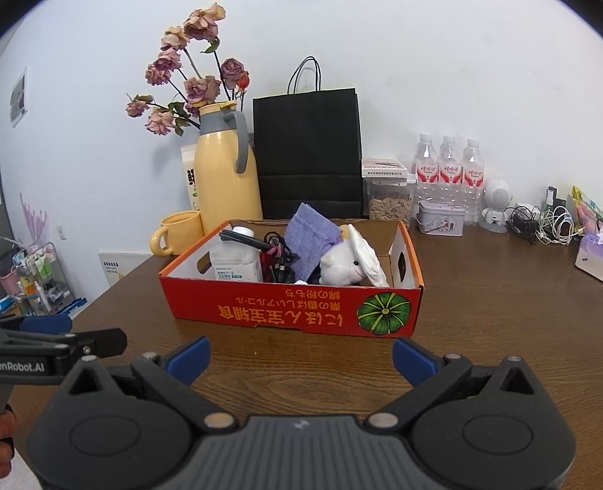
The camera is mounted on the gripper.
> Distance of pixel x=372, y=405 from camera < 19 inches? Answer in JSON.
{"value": true}
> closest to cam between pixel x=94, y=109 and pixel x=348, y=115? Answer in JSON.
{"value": "pixel x=348, y=115"}
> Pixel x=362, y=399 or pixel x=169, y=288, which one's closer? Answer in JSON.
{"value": "pixel x=362, y=399"}
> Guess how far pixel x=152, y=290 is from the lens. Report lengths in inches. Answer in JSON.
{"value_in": 18.0}
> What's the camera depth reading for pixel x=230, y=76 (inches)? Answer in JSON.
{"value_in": 18.9}
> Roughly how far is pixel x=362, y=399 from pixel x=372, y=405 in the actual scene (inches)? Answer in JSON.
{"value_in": 0.5}
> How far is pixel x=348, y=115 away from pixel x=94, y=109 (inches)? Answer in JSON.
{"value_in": 41.8}
